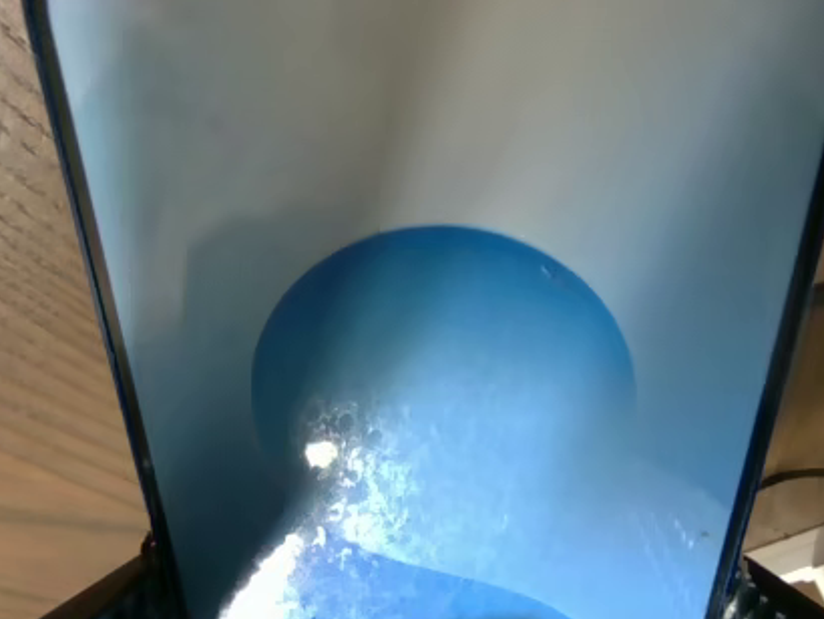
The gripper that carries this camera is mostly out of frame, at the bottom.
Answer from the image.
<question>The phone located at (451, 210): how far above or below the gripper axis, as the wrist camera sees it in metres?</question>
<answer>0.057 m up.</answer>
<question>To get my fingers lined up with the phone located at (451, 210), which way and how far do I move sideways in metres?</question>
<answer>0.001 m right.</answer>
